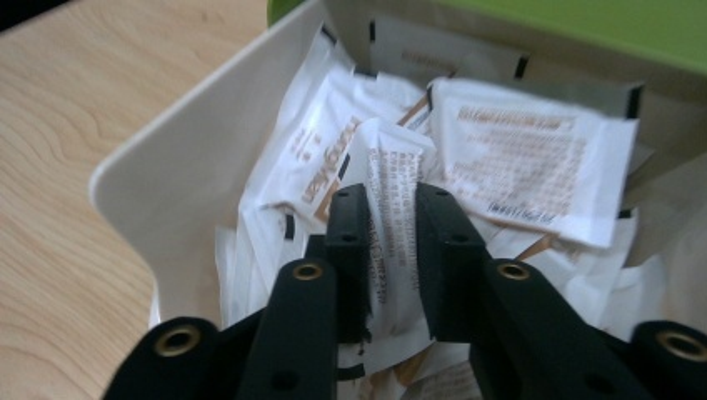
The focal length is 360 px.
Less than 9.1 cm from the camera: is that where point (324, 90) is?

no

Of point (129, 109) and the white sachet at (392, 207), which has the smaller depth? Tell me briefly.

I'd say the white sachet at (392, 207).

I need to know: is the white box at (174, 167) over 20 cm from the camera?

no

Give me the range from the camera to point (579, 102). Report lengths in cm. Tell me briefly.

Around 11.4 cm.

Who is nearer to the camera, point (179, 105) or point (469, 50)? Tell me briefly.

Pretty sure it's point (179, 105).

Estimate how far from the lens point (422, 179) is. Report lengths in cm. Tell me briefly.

About 10.9 cm.

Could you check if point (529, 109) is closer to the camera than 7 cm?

no

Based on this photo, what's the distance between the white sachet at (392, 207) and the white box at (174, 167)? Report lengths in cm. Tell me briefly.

It comes to 6.5 cm.

